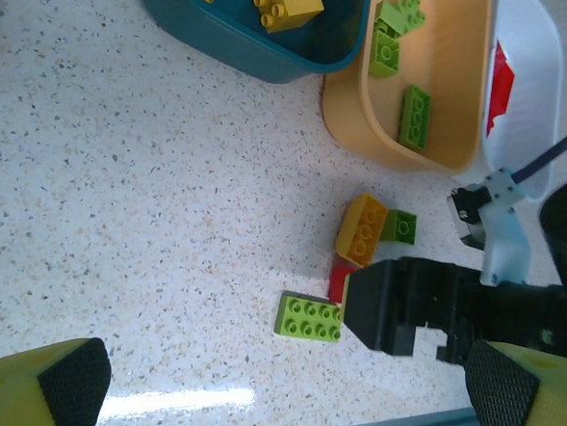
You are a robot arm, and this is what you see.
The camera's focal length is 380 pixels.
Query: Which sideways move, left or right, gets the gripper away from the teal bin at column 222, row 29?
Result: Right
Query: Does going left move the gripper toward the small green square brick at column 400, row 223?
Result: No
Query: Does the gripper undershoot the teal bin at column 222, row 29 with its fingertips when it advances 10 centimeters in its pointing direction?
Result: Yes
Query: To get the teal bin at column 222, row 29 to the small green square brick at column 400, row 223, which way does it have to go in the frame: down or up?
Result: Down
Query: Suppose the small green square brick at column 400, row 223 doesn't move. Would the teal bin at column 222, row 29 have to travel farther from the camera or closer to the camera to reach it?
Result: Farther
